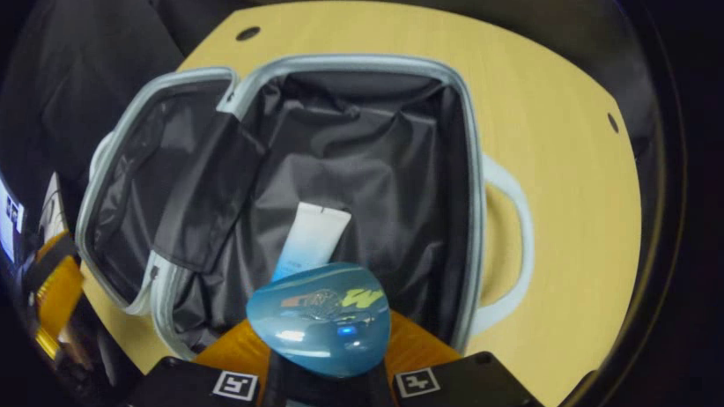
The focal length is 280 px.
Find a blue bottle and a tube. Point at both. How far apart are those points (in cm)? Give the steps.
Blue bottle: pixel (319, 322), depth ~ 8.1 cm
Tube: pixel (310, 239), depth ~ 23.9 cm
Gap in the image plane ~ 1.3 cm
Depth gap = 23.9 - 8.1 = 15.8 cm
Distance = sqrt(gap in the image plane**2 + depth gap**2) = sqrt(1.3**2 + 15.8**2) = 15.9 cm
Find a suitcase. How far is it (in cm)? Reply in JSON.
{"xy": [473, 208], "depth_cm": 16.6}
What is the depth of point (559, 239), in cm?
20.6
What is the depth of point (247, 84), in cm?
25.5
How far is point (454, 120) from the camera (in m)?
0.227
